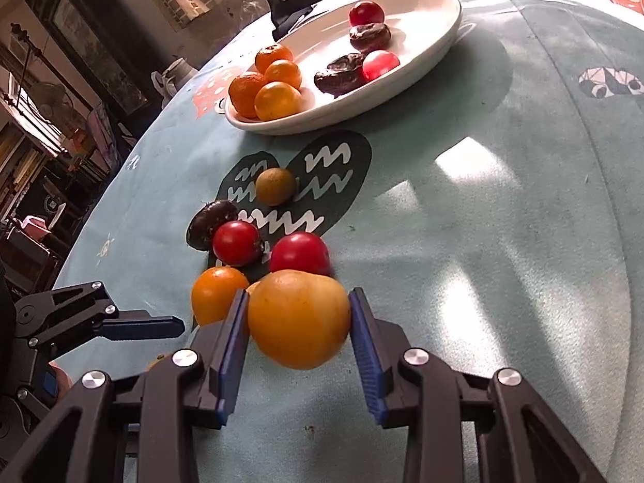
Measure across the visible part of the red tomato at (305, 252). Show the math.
True size: about 2.8 cm
Edges: (272, 251), (328, 254)
Apparent size = sqrt((328 - 272)^2 + (254 - 251)^2) = 56 px
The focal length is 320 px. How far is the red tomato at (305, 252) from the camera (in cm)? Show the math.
Distance = focal length * true size / apparent size = 320 * 2.8 / 56 = 16.0 cm
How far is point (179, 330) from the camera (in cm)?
17.7
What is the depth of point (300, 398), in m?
0.130
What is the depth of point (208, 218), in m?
0.205
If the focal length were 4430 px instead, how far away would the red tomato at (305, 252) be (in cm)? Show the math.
Distance = focal length * true size / apparent size = 4430 * 2.8 / 56 = 221.5 cm
